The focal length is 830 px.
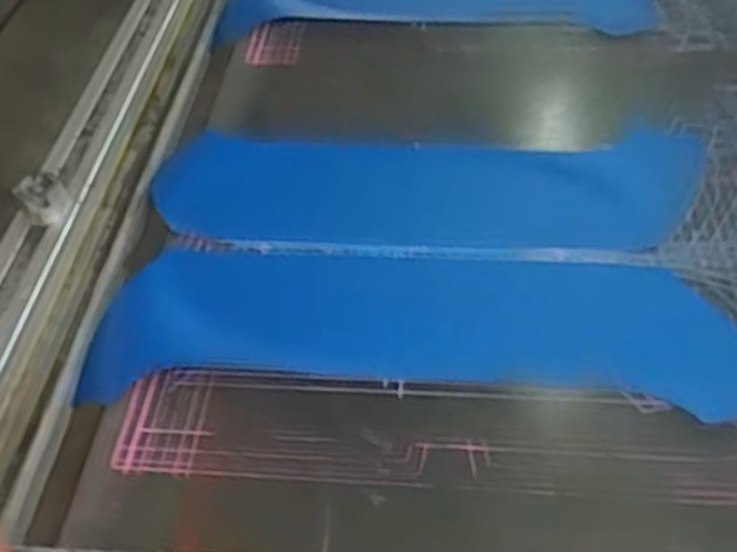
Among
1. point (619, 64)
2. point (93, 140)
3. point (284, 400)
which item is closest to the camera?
point (284, 400)

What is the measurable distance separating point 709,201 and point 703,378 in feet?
0.506

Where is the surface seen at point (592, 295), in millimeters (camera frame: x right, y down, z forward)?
(177, 16, 660)

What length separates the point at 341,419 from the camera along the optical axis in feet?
1.873

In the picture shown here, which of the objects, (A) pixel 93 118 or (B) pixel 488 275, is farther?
(A) pixel 93 118

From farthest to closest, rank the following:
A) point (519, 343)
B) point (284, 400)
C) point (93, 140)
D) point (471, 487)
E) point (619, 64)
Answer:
point (619, 64)
point (93, 140)
point (519, 343)
point (284, 400)
point (471, 487)

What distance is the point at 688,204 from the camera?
69.9 cm

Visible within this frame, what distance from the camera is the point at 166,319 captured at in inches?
26.56

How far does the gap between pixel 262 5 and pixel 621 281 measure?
0.534 metres

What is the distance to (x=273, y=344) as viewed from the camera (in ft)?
2.204

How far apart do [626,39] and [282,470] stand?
602 mm

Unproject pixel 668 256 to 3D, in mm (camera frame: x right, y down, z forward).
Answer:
(238, -16, 665)

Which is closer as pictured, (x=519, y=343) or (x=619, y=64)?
(x=519, y=343)

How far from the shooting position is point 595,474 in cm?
53.3

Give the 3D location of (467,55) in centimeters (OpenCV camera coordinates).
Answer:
(10.8, -24.0, 90.7)

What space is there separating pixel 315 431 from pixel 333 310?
13.9cm

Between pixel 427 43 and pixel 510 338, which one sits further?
pixel 427 43

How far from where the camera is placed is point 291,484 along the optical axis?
536 millimetres

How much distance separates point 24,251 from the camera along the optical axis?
67.3 centimetres

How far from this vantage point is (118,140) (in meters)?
0.778

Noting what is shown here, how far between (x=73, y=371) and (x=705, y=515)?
17.27 inches

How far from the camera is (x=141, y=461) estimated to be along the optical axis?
0.555 meters

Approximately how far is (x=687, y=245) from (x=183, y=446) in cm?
41.9
